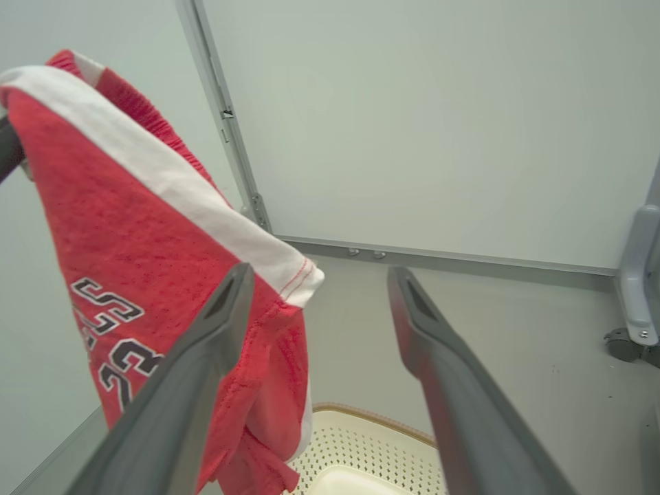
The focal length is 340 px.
1. Figure out whether point <355, 214> or point <277, 311> is nearer the camera.
point <277, 311>
2. Any idea how far point <153, 172> is from point <258, 362>?
~104 mm
3. Guess how far point <135, 302> is from the lens.
~142 mm
